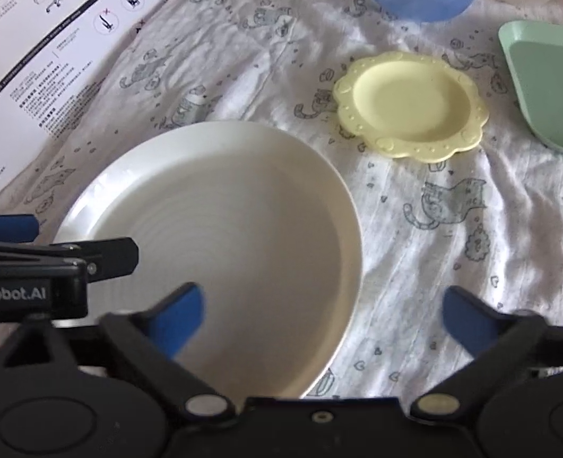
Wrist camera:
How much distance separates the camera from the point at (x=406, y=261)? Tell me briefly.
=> It's roughly 188 mm from the lens.
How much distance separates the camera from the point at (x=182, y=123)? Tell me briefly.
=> It's roughly 268 mm from the lens.
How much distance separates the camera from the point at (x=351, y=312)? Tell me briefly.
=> It's roughly 161 mm from the lens.
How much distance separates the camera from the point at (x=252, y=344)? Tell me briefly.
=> It's roughly 179 mm from the lens.
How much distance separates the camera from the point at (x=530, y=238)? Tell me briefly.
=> It's roughly 177 mm from the lens.
